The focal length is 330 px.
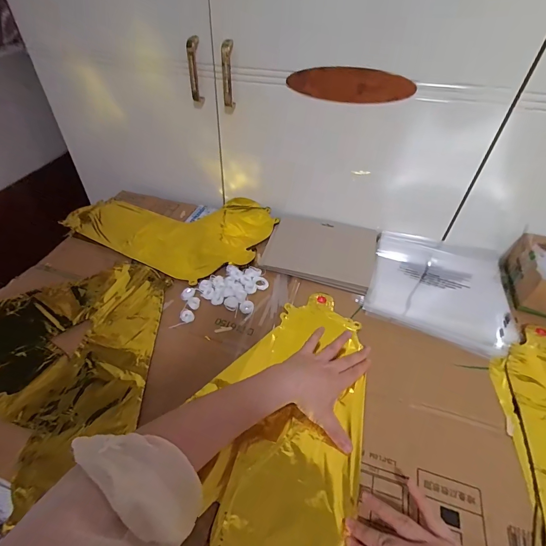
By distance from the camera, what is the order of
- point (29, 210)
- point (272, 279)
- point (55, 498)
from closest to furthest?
point (55, 498)
point (272, 279)
point (29, 210)

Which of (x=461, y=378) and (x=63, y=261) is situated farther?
(x=63, y=261)

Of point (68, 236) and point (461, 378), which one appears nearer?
point (461, 378)

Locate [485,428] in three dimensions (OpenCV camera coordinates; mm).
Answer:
(260, 192, 443)

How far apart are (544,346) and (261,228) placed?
48.8cm

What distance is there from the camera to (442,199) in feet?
2.07

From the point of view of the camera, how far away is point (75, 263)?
617 millimetres

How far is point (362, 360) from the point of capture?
0.49m

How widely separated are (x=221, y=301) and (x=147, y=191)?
63.6cm

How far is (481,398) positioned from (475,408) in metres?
0.02

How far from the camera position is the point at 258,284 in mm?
582

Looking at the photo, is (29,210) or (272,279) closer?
(272,279)

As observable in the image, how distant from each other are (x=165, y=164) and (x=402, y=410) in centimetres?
89.1

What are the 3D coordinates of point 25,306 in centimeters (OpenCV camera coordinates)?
(-41.6, 5.4, 52.5)

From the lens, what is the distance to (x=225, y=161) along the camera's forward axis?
2.258ft

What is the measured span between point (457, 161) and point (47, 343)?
2.346ft

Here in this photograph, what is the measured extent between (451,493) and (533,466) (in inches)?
4.18

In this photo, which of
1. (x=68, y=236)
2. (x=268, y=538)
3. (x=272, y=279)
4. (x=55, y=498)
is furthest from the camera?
(x=68, y=236)

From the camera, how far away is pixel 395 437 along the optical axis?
1.416 ft

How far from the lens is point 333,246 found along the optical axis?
2.257 ft

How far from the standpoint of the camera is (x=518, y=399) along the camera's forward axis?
0.47 metres

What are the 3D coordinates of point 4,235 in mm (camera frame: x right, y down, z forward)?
(-715, -102, 824)

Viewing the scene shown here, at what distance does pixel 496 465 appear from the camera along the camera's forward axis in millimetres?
414
